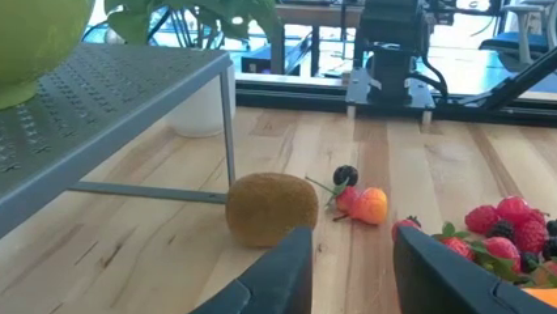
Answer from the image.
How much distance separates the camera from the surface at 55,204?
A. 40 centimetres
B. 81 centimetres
A
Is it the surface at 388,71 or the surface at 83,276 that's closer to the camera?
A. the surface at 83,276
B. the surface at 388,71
A
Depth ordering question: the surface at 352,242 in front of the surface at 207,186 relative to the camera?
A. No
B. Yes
B
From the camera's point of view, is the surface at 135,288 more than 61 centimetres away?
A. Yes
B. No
B
